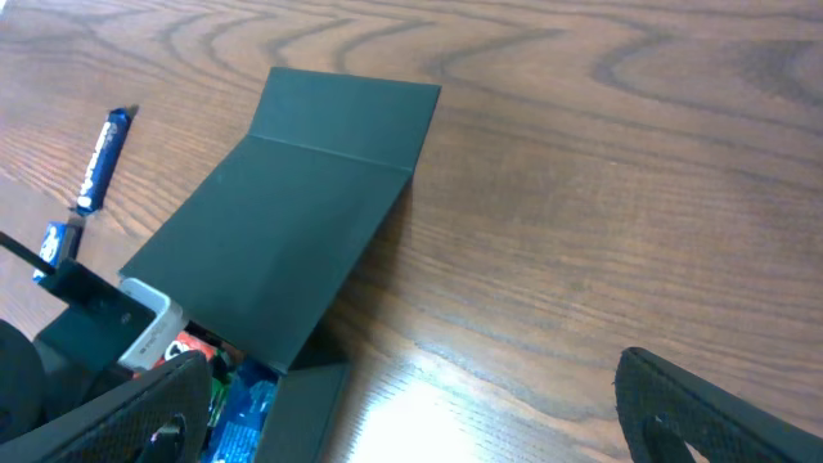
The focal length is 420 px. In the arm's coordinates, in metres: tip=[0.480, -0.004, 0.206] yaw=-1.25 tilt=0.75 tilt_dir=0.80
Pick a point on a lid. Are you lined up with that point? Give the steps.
Lid: at (252, 252)
Where the gripper would land if lowered straight down: (532, 344)
Gap right in the image ≈ -0.210 m
Gap up in the image ≈ 0.068 m
Image right, in the arm's axes = (cos(yaw), sin(yaw)) = (cos(-1.25), sin(-1.25)) = (0.315, -0.949)
Image up, in the arm's axes = (-sin(yaw), cos(yaw)) = (0.949, 0.315)
Move = gap right × image right + gap up × image up = -0.210 × (0.315, -0.949) + 0.068 × (0.949, 0.315) = (-0.002, 0.221) m
New position = tip + move = (0.480, -0.004) + (-0.002, 0.221) = (0.478, 0.217) m
Length of the move = √((-0.002)² + 0.221²) = 0.221 m
Lined up (within 0.02 m)? 0.221 ≥ 0.02, so no
